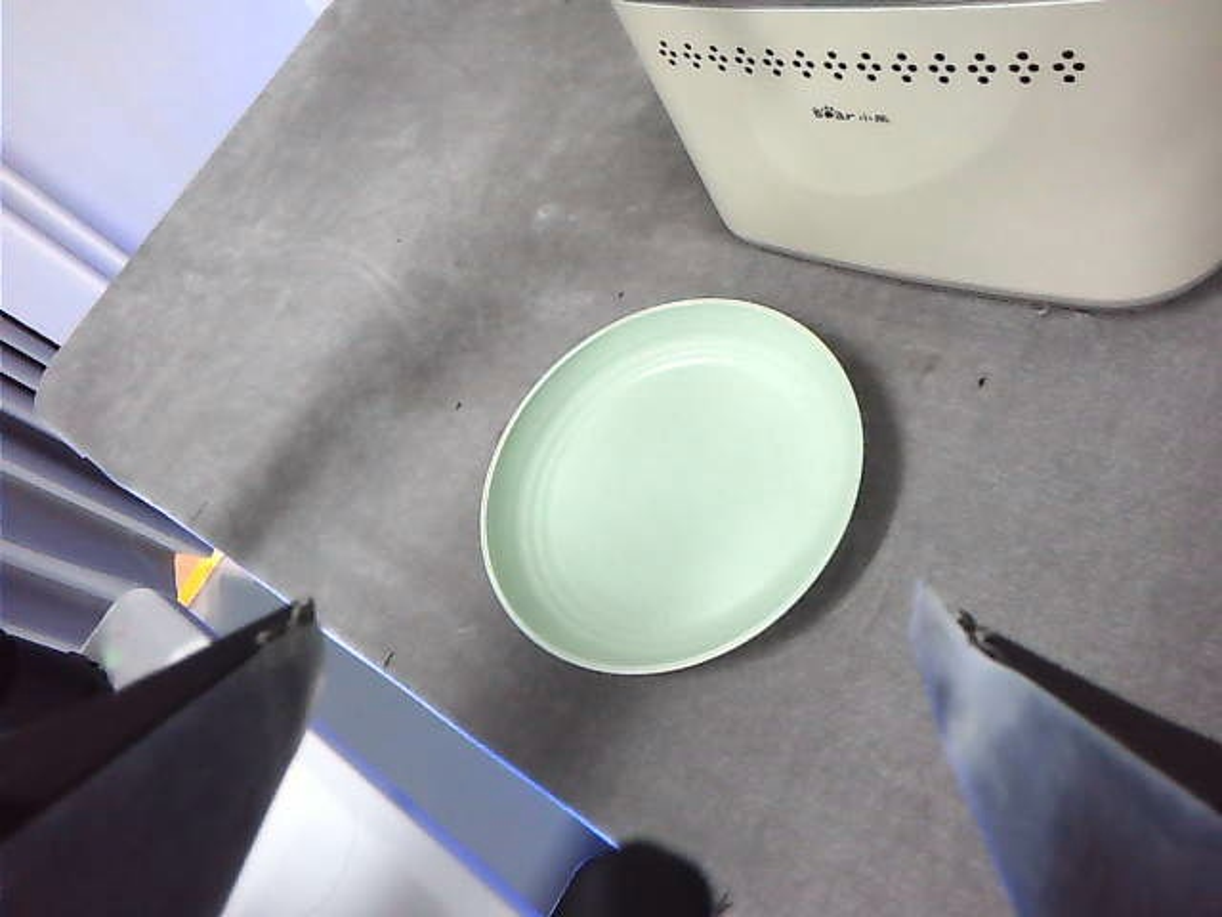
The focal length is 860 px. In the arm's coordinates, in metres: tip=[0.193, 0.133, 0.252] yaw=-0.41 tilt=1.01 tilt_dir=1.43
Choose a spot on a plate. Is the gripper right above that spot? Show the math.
Plate: at (673, 486)
Going straight down, the gripper lands at: (876, 864)
Gap right in the picture: about -0.070 m
Gap up in the picture: about 0.170 m
Picture right, in the arm's axes = (cos(yaw), sin(yaw)) = (cos(-0.41), sin(-0.41)) = (0.917, -0.399)
Picture up, in the arm's axes = (-sin(yaw), cos(yaw)) = (0.399, 0.917)
Move = gap right * picture right + gap up * picture up = -0.070 * (0.917, -0.399) + 0.170 * (0.399, 0.917) = (0.004, 0.184) m
Goal = tip + move = (0.193, 0.133) + (0.004, 0.184) = (0.197, 0.317) m
Distance to move = sqrt(0.004^2 + 0.184^2) = 0.184 m
Lined up (within 0.02 m)? 0.184 >= 0.02, so no
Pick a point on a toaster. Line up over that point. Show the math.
Toaster: at (1020, 148)
Going straight down, the gripper lands at: (876, 864)
Gap right in the picture: about 0.101 m
Gap up in the picture: about 0.209 m
Picture right, in the arm's axes = (cos(yaw), sin(yaw)) = (cos(-0.41), sin(-0.41)) = (0.917, -0.399)
Picture up, in the arm's axes = (-sin(yaw), cos(yaw)) = (0.399, 0.917)
Move = gap right * picture right + gap up * picture up = 0.101 * (0.917, -0.399) + 0.209 * (0.399, 0.917) = (0.176, 0.151) m
Goal = tip + move = (0.193, 0.133) + (0.176, 0.151) = (0.369, 0.284) m
Distance to move = sqrt(0.176^2 + 0.151^2) = 0.232 m
Lined up before moving (within 0.02 m)? 0.232 >= 0.02, so no
